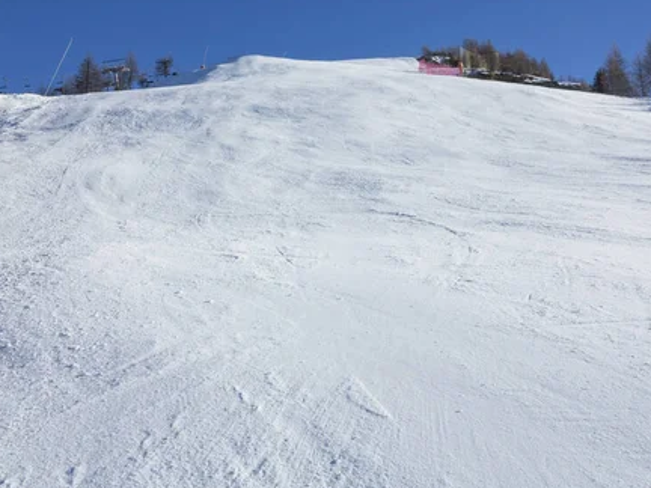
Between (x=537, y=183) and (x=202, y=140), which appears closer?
(x=537, y=183)

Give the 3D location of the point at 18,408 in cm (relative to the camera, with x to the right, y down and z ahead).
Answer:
(-220, 118, 451)

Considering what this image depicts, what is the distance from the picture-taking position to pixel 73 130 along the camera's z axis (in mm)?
16318

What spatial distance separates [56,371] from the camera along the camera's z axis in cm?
504

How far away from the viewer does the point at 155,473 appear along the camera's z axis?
3.75 metres

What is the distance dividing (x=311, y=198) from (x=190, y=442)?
25.5 feet

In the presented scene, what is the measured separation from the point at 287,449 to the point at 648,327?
3625 millimetres

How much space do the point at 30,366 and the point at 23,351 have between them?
311mm

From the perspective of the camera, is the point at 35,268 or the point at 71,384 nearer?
the point at 71,384

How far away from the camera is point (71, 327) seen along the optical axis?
580 centimetres

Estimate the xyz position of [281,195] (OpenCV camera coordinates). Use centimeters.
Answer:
(-83, -91, 1171)

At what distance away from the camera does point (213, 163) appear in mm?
13701

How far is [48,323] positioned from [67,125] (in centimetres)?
1245

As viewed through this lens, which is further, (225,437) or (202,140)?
(202,140)

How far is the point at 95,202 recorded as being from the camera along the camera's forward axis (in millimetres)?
10989

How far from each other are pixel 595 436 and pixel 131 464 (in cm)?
285

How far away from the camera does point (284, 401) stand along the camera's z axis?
4562mm

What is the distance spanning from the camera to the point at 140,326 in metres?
5.89

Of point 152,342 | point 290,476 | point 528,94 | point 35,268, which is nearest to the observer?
point 290,476

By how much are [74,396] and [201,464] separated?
54.6 inches

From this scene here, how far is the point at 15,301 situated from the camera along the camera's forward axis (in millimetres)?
6397

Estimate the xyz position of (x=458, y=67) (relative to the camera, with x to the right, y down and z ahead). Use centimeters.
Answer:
(800, -1067, 3822)

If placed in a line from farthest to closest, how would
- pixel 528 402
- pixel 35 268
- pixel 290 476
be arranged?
pixel 35 268 > pixel 528 402 > pixel 290 476
